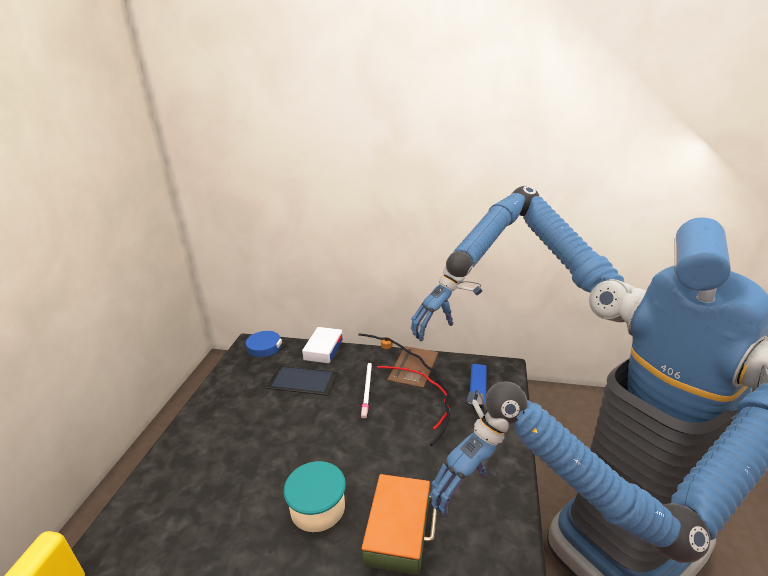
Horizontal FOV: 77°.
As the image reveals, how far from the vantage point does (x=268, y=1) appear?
212.5 centimetres

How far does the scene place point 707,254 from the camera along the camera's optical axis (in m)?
1.18

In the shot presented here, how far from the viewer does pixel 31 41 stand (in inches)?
70.91

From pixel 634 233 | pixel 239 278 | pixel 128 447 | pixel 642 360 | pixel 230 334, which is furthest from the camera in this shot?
pixel 230 334

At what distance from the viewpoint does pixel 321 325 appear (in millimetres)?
2943

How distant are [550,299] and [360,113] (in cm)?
136.3

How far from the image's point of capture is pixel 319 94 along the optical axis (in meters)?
2.28

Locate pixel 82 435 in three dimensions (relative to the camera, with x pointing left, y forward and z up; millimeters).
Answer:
(1356, 2171, -664)

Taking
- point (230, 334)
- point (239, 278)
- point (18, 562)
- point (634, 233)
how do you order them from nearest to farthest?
point (18, 562) < point (634, 233) < point (239, 278) < point (230, 334)

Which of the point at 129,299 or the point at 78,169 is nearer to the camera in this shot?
the point at 78,169

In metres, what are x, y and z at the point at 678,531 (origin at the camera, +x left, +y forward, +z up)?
(-0.609, 0.997, -0.503)

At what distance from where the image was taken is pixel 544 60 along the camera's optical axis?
2032 millimetres

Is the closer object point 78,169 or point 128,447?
point 78,169

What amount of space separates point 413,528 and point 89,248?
184.1 centimetres

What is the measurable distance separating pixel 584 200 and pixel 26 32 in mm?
2380

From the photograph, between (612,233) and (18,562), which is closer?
(18,562)

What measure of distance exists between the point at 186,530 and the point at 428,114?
6.150ft

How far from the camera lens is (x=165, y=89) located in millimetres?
2409

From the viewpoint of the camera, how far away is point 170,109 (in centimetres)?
245.5

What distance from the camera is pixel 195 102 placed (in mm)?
2412

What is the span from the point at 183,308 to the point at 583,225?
89.03 inches

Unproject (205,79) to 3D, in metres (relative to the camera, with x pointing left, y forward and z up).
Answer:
(0.868, 2.346, 1.014)

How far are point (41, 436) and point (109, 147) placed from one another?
4.199 feet
